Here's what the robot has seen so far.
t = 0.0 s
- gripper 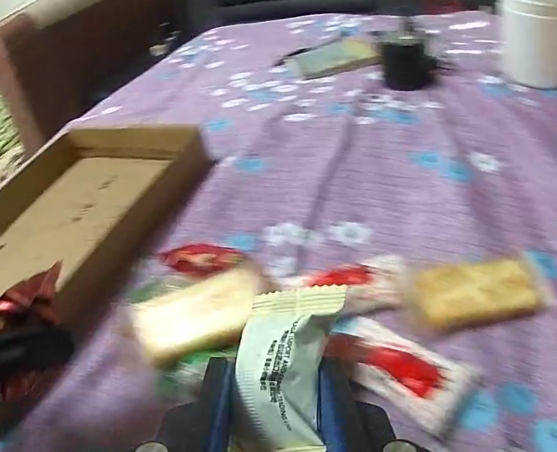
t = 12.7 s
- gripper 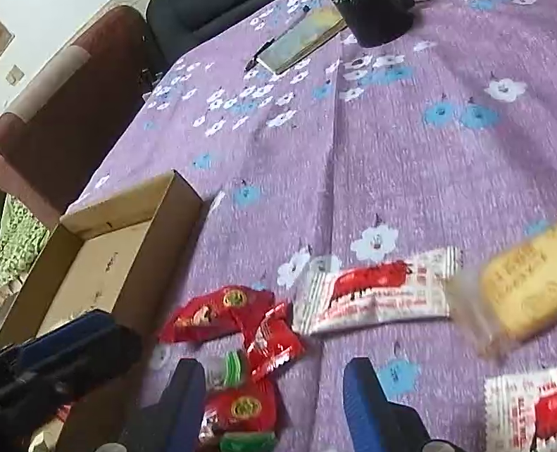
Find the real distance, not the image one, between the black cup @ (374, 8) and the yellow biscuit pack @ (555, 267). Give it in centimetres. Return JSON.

{"result_cm": 28.9}

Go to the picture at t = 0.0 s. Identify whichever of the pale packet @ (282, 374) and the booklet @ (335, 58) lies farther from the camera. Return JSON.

{"result": "booklet"}

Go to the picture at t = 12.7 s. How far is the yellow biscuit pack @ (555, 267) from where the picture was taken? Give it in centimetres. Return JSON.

{"result_cm": 14.4}

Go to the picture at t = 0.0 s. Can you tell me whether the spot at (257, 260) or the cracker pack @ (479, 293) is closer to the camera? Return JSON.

{"result": "cracker pack @ (479, 293)"}

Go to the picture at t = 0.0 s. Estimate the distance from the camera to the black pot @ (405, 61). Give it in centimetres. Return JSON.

{"result_cm": 42.0}

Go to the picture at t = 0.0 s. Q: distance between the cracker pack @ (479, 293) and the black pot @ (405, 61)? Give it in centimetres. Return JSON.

{"result_cm": 29.4}

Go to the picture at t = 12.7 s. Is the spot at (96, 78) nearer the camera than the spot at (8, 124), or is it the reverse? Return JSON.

{"result": "spot at (8, 124)"}

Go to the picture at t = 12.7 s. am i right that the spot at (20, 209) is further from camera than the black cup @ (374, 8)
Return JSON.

{"result": true}

